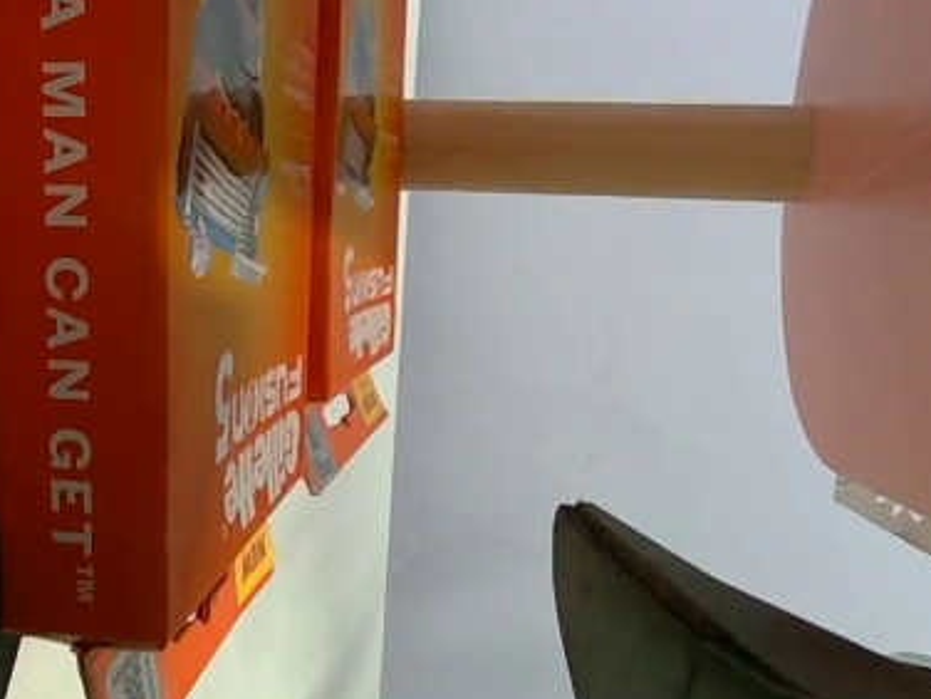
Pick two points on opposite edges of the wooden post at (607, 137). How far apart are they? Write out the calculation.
True size ≈ 2.7 cm
Opposite edges: (606, 195), (608, 105)
Apparent size = √((608 − 606)² + (195 − 105)²) = 90 px
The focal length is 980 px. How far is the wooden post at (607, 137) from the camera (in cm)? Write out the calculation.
Distance = focal length × true size ÷ apparent size = 980 × 2.7 ÷ 90 = 29.4 cm
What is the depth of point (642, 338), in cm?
70.7
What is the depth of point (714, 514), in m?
0.708
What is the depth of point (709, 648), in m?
0.090
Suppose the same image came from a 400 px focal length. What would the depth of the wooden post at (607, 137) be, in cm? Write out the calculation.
Distance = focal length × true size ÷ apparent size = 400 × 2.7 ÷ 90 = 12.0 cm
